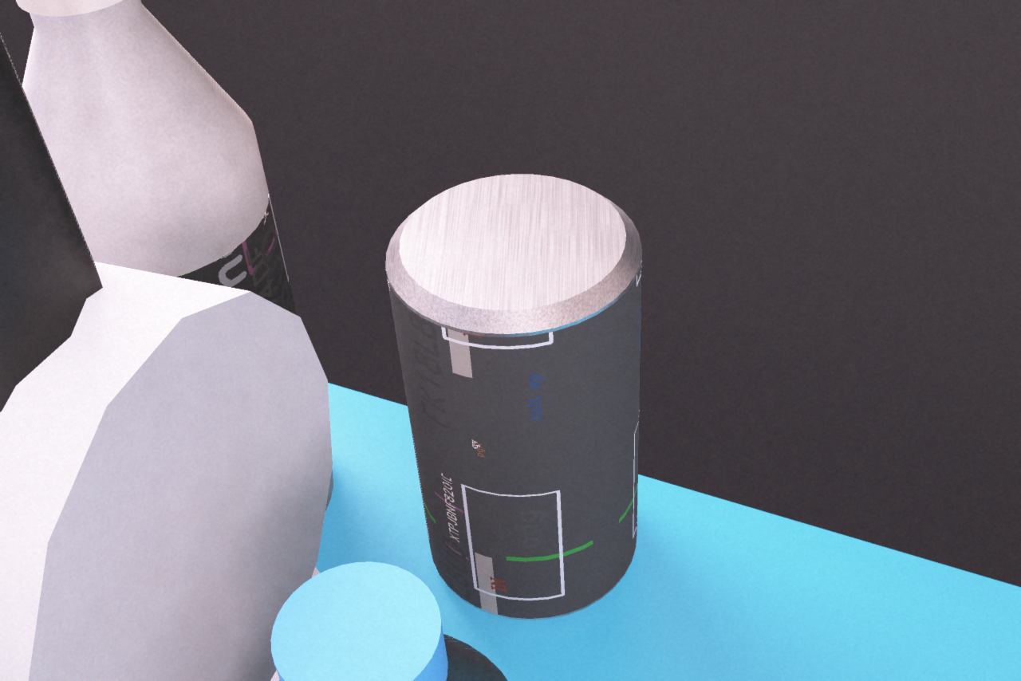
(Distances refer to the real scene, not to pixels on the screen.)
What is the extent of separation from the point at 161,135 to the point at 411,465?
0.529 ft

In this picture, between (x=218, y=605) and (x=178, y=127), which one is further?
(x=178, y=127)

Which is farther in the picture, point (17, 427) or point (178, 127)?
point (178, 127)

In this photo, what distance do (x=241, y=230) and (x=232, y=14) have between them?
0.554 m

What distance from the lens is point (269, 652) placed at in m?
0.276

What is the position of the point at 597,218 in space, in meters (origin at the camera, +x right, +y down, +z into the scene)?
(0.023, -0.032, 0.312)

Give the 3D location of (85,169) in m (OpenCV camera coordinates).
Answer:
(-0.104, -0.042, 0.294)

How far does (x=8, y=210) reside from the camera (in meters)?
0.193

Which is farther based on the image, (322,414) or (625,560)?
(625,560)

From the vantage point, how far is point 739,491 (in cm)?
90.8

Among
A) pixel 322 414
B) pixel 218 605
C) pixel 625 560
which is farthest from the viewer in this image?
pixel 625 560

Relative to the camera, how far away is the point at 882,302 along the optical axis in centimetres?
74.5

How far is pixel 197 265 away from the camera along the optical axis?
12.33 inches

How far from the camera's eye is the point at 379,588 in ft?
0.717

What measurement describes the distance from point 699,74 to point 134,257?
1.523ft

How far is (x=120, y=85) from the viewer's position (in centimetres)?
29.1

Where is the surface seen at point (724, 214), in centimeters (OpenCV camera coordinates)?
(13.4, -7.9, 75.4)

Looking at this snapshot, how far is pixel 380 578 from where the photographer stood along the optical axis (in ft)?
0.723

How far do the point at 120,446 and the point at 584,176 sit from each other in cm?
60.2

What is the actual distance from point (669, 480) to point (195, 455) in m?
0.734

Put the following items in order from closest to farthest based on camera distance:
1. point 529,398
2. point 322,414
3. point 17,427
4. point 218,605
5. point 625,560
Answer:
point 17,427
point 218,605
point 322,414
point 529,398
point 625,560

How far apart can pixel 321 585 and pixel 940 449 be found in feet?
2.170

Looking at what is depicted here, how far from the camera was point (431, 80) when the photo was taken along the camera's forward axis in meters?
0.787
